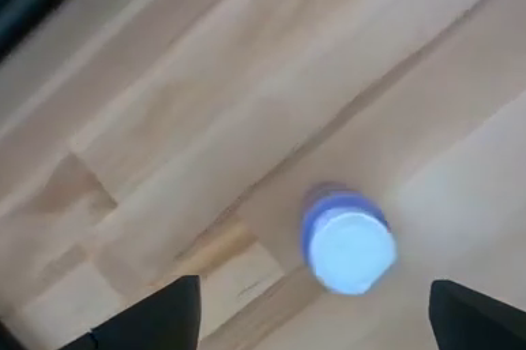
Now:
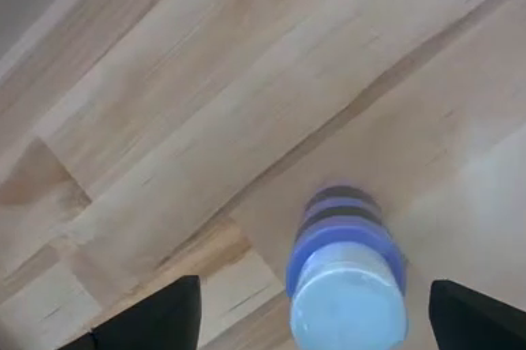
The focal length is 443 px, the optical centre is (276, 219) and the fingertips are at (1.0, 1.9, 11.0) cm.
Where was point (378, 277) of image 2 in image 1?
[374, 221]
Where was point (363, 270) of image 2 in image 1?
[363, 216]
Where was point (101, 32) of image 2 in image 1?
[131, 63]
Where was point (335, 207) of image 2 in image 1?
[330, 197]
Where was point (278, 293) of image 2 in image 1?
[281, 277]
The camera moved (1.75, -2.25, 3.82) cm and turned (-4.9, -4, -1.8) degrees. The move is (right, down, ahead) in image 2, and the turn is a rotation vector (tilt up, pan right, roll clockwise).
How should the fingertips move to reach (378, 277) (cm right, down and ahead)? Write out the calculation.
In image 1: (374, 221)
Lens distortion: small
With the camera's turn undone = (374, 221) rotated by (4.9, 4, 1.8) degrees = (408, 186)
Shift in y = 186 - 277 = -91 px
Pixels from centre = 186 - 219 = -33 px
Depth = (focal length × move down - pixels from centre × move ahead) / shift = (443 × (-2.25) - (-33) × 3.82) / (-91) = (-996.75 - (-126.06)) / (-91) = -870.69 / (-91) = 9.6 cm
Right of the camera = (x - centre x) × depth / focal length = (378 - 276) × 9.6 / 443 = 2.2 cm
Down from the camera = (y - centre y) × depth / focal length = (277 - 219) × 9.6 / 443 = 1.3 cm
Offset = (right, down, depth) - fingertips = (2.2, 1.3, 9.6) - (1.0, 1.9, 11.0) = (1.2, -0.6, -1.4) cm
Is that point where the fingertips would close? maybe
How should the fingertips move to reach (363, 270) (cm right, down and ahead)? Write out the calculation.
In image 1: (363, 216)
Lens distortion: small
With the camera's turn undone = (363, 216) rotated by (4.9, 4, 1.8) degrees = (397, 181)
Shift in y = 181 - 270 = -89 px
Pixels from centre = 181 - 219 = -38 px
Depth = (focal length × move down - pixels from centre × move ahead) / shift = (443 × (-2.25) - (-38) × 3.82) / (-89) = (-996.75 - (-145.16)) / (-89) = -851.59 / (-89) = 9.6 cm
Right of the camera = (x - centre x) × depth / focal length = (363 - 276) × 9.6 / 443 = 1.9 cm
Down from the camera = (y - centre y) × depth / focal length = (270 - 219) × 9.6 / 443 = 1.1 cm
Offset = (right, down, depth) - fingertips = (1.9, 1.1, 9.6) - (1.0, 1.9, 11.0) = (0.9, -0.8, -1.4) cm
Is that point where the fingertips would close? maybe
